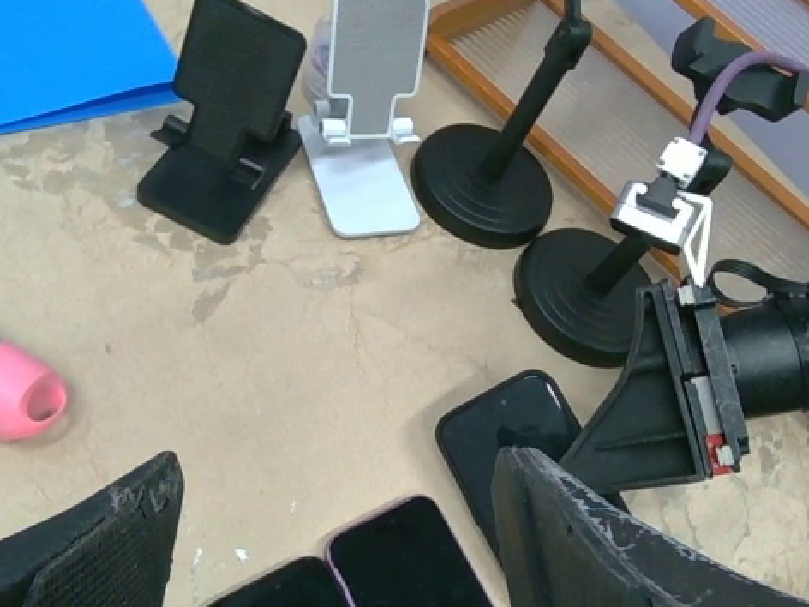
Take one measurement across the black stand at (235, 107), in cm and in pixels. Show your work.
Physical size ≈ 13.5 cm
Edge pixels: (198, 232), (264, 16)
Apparent size = sqrt((264 - 198)^2 + (232 - 16)^2) = 226 px
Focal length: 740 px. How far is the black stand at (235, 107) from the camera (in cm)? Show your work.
Distance from the camera = focal length * physical size / apparent size = 740 * 13.5 / 226 = 44.2 cm
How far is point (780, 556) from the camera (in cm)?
47.9
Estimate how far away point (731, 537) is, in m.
0.475
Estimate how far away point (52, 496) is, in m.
0.364
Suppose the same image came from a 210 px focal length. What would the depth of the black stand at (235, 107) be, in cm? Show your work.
Distance from the camera = focal length * physical size / apparent size = 210 * 13.5 / 226 = 12.5 cm
